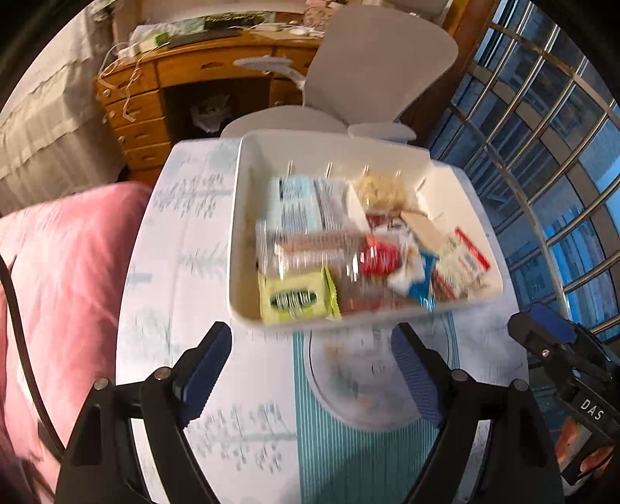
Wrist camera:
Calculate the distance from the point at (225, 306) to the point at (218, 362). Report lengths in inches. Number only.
6.9
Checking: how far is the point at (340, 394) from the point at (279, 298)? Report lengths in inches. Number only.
5.4
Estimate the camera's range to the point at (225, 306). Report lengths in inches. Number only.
10.2
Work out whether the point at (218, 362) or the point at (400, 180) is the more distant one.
point at (400, 180)
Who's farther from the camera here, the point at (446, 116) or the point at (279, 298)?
point at (446, 116)
